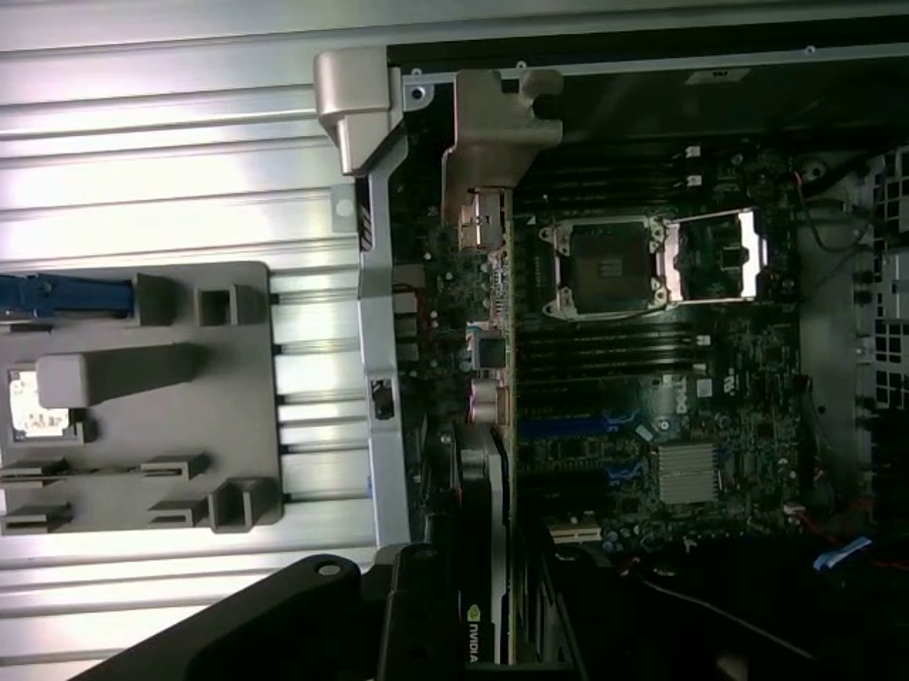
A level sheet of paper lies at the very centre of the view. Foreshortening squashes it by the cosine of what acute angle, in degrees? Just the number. 3
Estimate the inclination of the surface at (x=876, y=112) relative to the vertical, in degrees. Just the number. 1
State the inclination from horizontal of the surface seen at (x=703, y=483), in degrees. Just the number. 4
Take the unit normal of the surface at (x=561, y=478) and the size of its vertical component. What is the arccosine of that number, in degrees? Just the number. 1
